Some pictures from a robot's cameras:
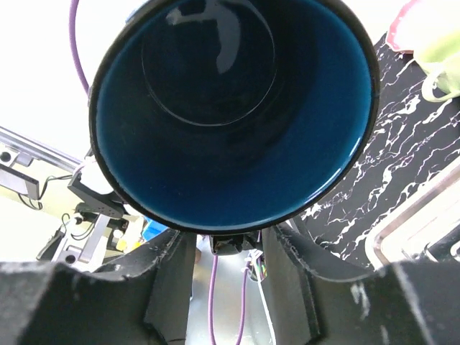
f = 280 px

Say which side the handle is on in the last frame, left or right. right
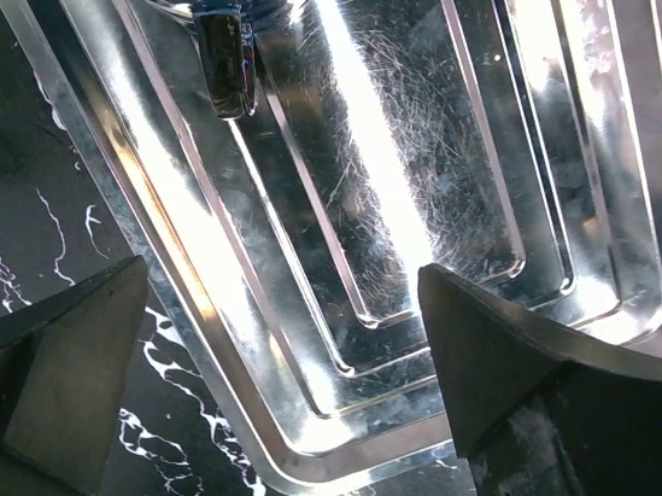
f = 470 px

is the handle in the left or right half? left
